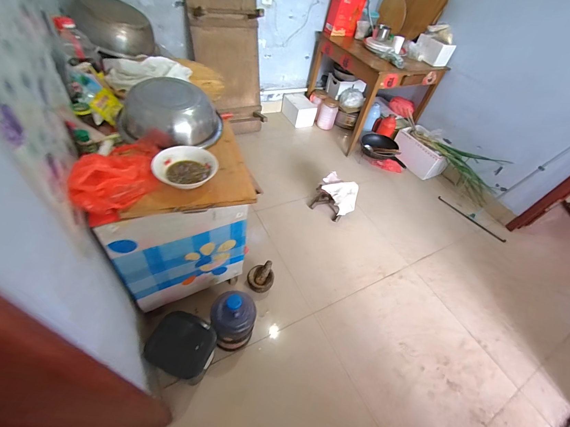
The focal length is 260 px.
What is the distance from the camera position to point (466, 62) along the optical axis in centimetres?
193.9

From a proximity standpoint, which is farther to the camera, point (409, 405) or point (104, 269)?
point (409, 405)

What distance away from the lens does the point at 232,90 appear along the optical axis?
195.9cm

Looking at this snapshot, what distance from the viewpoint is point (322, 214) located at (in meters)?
1.77

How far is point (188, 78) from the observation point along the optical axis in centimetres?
120.6

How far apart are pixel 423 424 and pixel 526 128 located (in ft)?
6.12

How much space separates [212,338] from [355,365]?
0.70 metres

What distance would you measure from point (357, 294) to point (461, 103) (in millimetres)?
1727

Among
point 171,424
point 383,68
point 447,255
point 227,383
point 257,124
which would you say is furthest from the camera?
point 257,124

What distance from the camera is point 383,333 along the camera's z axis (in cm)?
136.0

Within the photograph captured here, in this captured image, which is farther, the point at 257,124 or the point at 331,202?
the point at 257,124

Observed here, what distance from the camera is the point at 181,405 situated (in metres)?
1.02

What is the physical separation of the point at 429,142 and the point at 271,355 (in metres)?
1.90

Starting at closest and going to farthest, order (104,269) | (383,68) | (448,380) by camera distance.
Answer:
(104,269) < (448,380) < (383,68)

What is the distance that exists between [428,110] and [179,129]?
215.8cm

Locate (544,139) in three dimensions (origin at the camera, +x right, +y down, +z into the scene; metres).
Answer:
(1.622, -0.460, 1.644)

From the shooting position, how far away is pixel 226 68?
1855mm

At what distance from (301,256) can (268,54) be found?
1579 millimetres

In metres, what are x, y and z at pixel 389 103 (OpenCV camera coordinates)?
(0.929, -0.983, 2.342)

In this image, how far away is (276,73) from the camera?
2.19m

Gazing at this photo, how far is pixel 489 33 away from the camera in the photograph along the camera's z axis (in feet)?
5.83

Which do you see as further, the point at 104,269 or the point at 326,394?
the point at 326,394

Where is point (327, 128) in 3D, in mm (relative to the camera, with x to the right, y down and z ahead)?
(392, -775, 2401)
